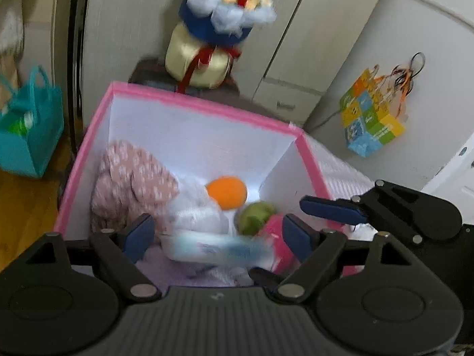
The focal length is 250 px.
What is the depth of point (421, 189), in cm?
57.6
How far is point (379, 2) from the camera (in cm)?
76.8
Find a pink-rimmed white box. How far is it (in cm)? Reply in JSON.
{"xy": [199, 106], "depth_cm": 23.1}
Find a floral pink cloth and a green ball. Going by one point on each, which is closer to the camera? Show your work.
Floral pink cloth: at (132, 177), depth ≈ 20.4 cm
Green ball: at (255, 215), depth ≈ 26.2 cm
Compare the depths: 20.4 < 26.2
Closer: floral pink cloth
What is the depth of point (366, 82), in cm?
75.8
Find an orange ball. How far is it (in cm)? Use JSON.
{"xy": [226, 192], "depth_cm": 26.8}
